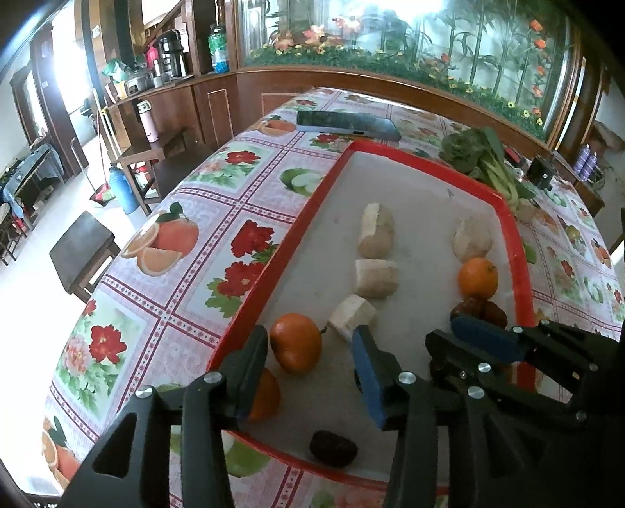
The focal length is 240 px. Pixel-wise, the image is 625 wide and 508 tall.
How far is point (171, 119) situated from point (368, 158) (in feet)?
4.488

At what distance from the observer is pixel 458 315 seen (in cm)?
13.8

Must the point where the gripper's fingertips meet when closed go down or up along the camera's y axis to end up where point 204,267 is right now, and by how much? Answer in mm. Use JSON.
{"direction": "up", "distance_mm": 36}

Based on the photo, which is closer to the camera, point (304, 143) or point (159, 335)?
point (159, 335)

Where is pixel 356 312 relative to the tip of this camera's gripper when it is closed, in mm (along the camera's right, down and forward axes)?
(27, -10, 4)

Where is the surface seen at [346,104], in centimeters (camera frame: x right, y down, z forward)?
(7.8, -33.8, 40.4)

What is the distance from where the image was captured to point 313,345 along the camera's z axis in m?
0.123

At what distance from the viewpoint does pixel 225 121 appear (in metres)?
1.116

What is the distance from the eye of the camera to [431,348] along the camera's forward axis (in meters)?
0.130

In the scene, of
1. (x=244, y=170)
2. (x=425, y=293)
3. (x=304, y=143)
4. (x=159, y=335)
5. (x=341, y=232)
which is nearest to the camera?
(x=159, y=335)

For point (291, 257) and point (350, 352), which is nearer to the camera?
point (350, 352)

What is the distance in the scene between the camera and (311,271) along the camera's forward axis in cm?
17.9

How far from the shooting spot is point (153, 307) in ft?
0.502

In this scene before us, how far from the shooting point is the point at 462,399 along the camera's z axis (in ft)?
0.205

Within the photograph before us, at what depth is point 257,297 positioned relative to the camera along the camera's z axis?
5.67 inches

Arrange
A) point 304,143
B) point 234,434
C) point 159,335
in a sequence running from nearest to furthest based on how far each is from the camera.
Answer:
point 234,434, point 159,335, point 304,143

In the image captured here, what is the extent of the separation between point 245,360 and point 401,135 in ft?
1.318

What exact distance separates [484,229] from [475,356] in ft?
0.442

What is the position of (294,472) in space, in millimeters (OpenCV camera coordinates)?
(-8, 120, 104)

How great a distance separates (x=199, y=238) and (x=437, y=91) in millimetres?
1237

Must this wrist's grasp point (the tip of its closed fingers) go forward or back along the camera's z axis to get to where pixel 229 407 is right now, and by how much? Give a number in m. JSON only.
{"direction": "back", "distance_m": 0.064}

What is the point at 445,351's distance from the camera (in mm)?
117

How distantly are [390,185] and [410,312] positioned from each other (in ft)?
0.487

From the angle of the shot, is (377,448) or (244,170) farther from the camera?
(244,170)

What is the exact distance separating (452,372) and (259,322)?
120 millimetres

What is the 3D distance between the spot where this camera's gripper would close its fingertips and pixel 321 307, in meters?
0.034

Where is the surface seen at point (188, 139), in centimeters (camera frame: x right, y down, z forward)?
(-70.1, -76.0, 112.8)
